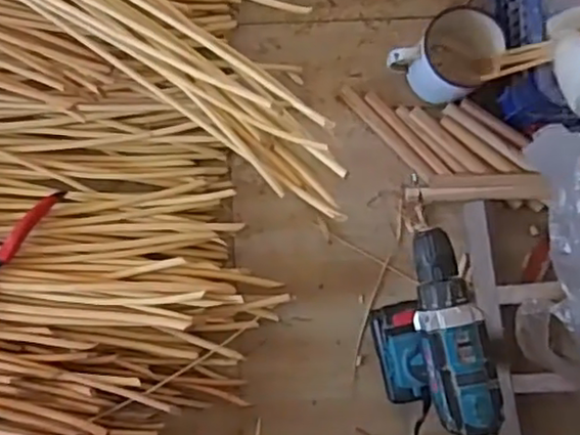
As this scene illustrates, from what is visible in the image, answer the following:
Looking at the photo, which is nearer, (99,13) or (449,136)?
(99,13)

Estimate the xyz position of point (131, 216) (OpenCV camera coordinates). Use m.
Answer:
(-0.183, -0.001, 0.754)

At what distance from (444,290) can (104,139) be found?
40.8 cm

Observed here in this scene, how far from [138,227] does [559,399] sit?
521 millimetres

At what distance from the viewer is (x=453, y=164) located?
2.679 feet

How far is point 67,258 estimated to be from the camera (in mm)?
736

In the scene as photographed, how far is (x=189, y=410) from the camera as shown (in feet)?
2.512

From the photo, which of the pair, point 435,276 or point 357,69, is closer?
point 435,276

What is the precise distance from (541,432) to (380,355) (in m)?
0.202

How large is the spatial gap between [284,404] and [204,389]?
3.84 inches

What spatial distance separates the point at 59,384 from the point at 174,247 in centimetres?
19.1

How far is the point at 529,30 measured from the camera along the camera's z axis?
0.725m

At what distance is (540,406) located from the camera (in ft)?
2.630

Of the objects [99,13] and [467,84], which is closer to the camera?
[99,13]

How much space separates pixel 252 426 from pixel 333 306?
16.8 cm

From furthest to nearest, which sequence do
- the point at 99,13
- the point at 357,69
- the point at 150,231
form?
the point at 357,69
the point at 150,231
the point at 99,13

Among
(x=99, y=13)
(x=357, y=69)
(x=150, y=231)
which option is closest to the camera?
(x=99, y=13)

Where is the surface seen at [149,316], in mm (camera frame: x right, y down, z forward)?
(-149, 105, 701)

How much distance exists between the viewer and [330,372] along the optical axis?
2.606ft

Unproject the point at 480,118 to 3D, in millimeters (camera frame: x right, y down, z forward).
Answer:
(224, -119, 813)

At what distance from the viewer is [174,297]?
699 mm

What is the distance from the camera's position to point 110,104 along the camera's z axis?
29.44 inches

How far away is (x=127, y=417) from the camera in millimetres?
697
